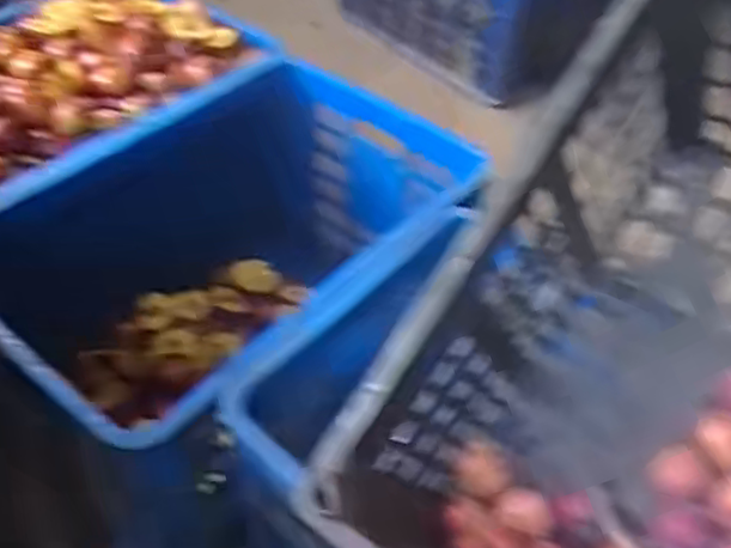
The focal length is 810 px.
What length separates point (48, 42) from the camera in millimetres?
895

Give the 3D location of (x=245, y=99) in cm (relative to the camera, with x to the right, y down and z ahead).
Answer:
(-14.1, -20.5, 94.8)

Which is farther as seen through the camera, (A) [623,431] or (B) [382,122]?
(B) [382,122]

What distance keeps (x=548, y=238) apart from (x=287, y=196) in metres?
0.48

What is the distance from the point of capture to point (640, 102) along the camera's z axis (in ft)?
2.24

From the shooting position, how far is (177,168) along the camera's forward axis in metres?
1.01

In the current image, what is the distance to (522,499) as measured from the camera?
0.69 metres

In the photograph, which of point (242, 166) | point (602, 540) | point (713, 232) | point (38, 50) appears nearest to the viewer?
point (602, 540)

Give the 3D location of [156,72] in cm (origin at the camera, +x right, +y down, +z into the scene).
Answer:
(-23.9, -23.1, 92.2)

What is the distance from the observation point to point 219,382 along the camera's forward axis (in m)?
0.68

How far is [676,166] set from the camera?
2.484 ft

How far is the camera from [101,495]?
0.66 m

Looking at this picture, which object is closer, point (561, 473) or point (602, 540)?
point (602, 540)

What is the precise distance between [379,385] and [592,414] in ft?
0.98

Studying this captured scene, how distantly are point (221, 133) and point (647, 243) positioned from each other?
0.51 metres

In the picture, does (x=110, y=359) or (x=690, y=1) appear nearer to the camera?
(x=690, y=1)

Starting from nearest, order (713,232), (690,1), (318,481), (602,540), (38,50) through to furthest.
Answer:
(318,481), (690,1), (602,540), (713,232), (38,50)

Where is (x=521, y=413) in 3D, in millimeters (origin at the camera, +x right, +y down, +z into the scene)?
(146, 131, 755)

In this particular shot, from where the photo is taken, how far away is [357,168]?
3.453ft

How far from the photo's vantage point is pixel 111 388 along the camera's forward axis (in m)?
0.94

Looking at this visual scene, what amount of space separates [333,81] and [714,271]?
465 millimetres

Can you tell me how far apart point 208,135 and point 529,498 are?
0.56m

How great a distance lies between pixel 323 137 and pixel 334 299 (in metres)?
0.33
